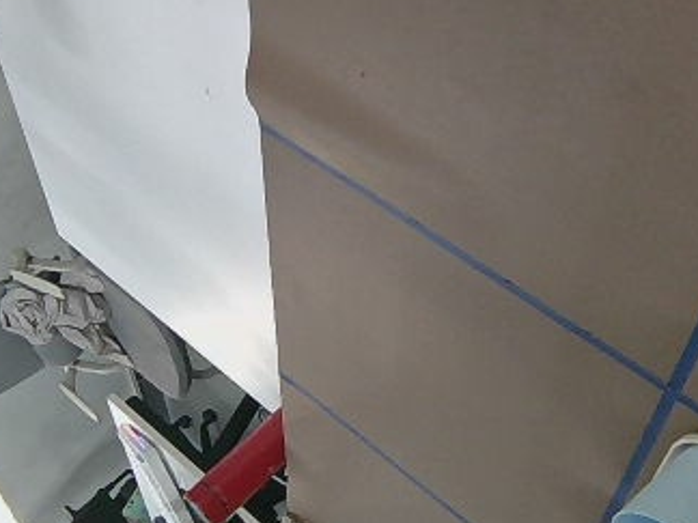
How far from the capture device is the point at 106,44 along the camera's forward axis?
1.213 meters

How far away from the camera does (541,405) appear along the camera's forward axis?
0.817 metres

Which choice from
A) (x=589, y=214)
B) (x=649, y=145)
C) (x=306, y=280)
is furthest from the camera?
(x=306, y=280)

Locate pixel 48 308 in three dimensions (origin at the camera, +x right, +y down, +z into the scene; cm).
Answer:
(-89.7, 14.2, 294.5)

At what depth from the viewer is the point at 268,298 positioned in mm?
1329

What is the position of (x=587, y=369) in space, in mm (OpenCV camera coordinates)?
(176, 80, 746)

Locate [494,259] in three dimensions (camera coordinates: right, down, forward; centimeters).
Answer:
(10.7, -0.2, 74.1)

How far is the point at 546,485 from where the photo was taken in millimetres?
893

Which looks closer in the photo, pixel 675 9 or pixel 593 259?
pixel 675 9

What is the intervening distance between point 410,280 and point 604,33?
1.114 feet

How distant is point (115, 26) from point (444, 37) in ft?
2.122

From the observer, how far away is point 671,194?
584 millimetres

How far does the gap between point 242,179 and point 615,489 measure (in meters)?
0.576

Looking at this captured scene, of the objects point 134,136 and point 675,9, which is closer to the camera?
point 675,9

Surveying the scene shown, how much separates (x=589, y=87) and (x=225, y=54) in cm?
54.7

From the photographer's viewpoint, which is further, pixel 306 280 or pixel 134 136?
pixel 134 136

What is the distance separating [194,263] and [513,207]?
0.821 metres

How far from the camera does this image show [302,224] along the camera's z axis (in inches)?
35.90

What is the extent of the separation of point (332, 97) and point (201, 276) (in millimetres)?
731

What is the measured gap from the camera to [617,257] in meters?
0.646

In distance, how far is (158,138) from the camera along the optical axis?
1271mm

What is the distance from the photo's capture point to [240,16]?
0.978 m

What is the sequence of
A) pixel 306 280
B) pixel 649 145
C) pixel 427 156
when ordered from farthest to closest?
1. pixel 306 280
2. pixel 427 156
3. pixel 649 145
